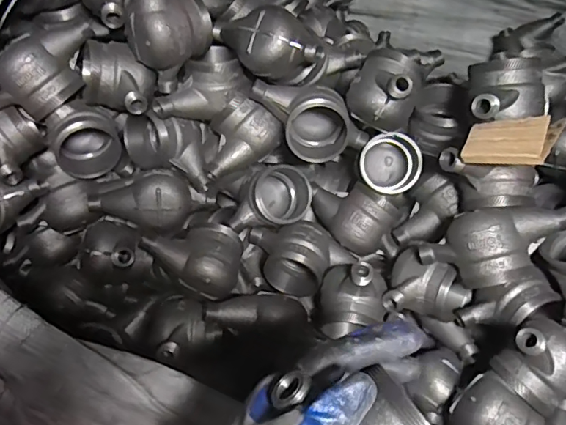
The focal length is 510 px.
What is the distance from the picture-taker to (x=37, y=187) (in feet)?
2.109

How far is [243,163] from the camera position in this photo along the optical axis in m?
0.658

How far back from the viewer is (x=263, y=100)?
621 mm

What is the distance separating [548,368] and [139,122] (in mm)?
565

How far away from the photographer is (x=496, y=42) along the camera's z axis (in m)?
1.099

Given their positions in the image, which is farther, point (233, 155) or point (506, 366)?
point (233, 155)

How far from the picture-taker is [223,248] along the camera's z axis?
2.049 ft

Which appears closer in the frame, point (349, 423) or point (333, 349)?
point (349, 423)

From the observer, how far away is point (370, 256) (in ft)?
2.309

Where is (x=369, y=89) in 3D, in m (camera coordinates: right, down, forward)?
(0.102, -0.147, 0.601)

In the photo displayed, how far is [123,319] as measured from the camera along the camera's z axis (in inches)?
25.94

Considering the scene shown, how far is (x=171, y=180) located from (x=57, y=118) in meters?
0.155

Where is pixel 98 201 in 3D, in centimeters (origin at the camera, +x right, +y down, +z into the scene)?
(-23.7, -1.5, 65.0)

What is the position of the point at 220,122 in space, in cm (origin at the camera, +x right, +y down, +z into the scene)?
(-8.0, -11.6, 64.7)

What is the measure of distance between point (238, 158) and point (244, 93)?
8.3 cm

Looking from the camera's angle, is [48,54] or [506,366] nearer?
[506,366]

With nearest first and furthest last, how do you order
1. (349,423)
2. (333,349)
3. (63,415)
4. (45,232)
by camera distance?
(349,423), (333,349), (63,415), (45,232)

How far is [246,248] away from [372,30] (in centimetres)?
71.5

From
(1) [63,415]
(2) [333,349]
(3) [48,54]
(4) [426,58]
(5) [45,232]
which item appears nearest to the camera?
(2) [333,349]

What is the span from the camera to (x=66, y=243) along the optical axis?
71.8 cm

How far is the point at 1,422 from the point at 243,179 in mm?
404

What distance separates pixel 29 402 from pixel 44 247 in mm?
356

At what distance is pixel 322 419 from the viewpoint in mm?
255
